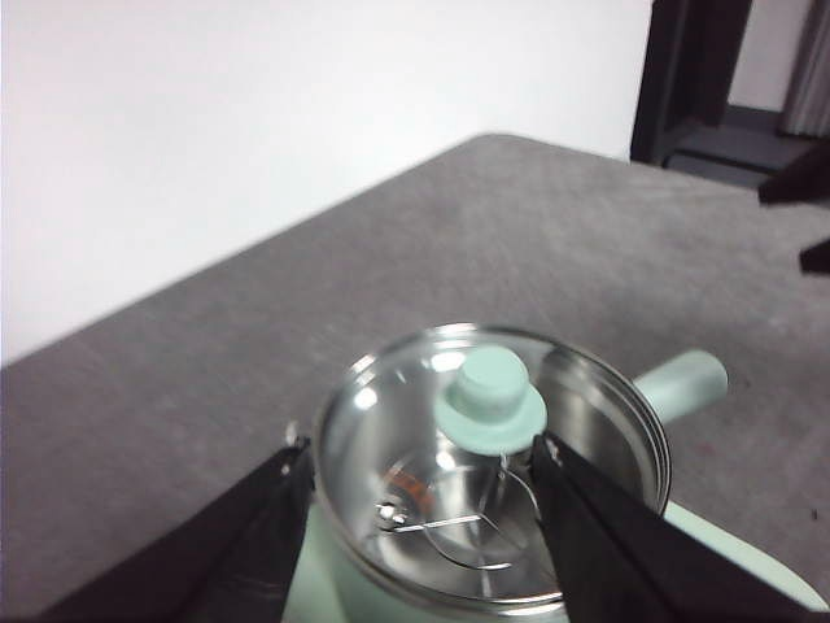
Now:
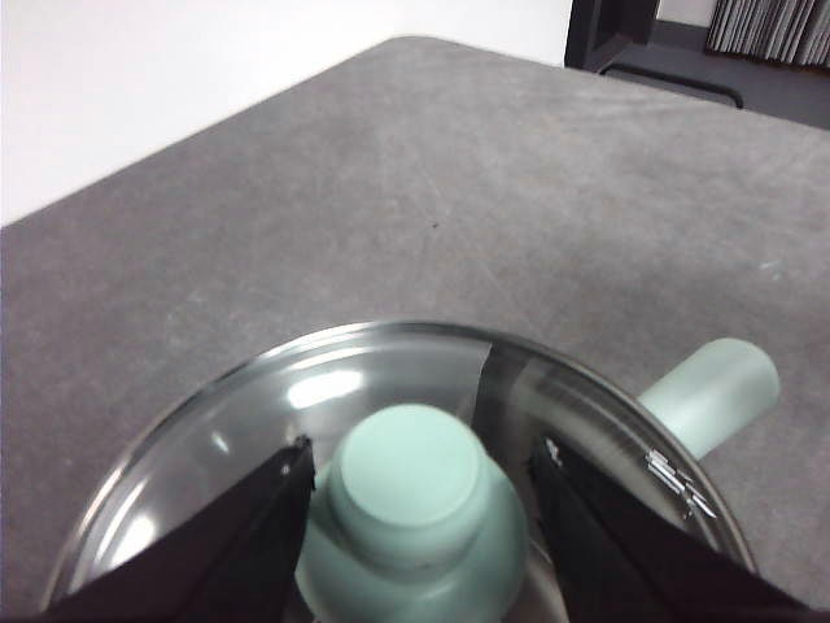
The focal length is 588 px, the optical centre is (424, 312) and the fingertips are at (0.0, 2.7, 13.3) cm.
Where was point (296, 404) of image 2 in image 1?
[435, 367]
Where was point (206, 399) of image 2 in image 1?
[392, 351]
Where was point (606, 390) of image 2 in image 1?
[604, 367]
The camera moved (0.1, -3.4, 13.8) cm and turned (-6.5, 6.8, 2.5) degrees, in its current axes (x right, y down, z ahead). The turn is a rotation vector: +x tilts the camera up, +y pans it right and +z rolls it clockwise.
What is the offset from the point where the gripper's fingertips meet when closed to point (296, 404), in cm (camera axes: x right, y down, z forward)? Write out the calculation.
In image 1: (435, 367)
Lens distortion: small
Corrected for the turn = (435, 367) rotated by (6.5, -6.8, -2.5) degrees = (366, 301)
Disparity in y = 301 - 404 = -103 px
Pixels from centre = 301 - 312 = -11 px
Depth = (focal length · move down - pixels from centre · move ahead) / disparity = (588 · (-3.4) - (-11) · 13.8) / (-103) = (-1999.2 - (-151.8)) / (-103) = -1847.4 / (-103) = 17.9 cm
Right of the camera = (x - centre x) · depth / focal length = (296 - 424) · 17.9 / 588 = -3.9 cm
Down from the camera = (y - centre y) · depth / focal length = (404 - 312) · 17.9 / 588 = 2.8 cm
From the fingertips = (right, down, depth) - fingertips = (-3.9, 2.8, 17.9) - (0.0, 2.7, 13.3) = (-3.9, 0.1, 4.6) cm
Would the fingertips close on that exact spot? no
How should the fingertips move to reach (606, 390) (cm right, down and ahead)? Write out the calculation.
In image 1: (604, 367)
Lens distortion: small
Corrected for the turn = (604, 367) rotated by (6.5, -6.8, -2.5) degrees = (530, 293)
Disparity in y = 293 - 390 = -97 px
Pixels from centre = 293 - 312 = -19 px
Depth = (focal length · move down - pixels from centre · move ahead) / disparity = (588 · (-3.4) - (-19) · 13.8) / (-97) = (-1999.2 - (-262.2)) / (-97) = -1737 / (-97) = 17.9 cm
Right of the camera = (x - centre x) · depth / focal length = (606 - 424) · 17.9 / 588 = 5.5 cm
Down from the camera = (y - centre y) · depth / focal length = (390 - 312) · 17.9 / 588 = 2.4 cm
From the fingertips = (right, down, depth) - fingertips = (5.5, 2.4, 17.9) - (0.0, 2.7, 13.3) = (5.5, -0.3, 4.6) cm
Would the fingertips close on that exact spot? no
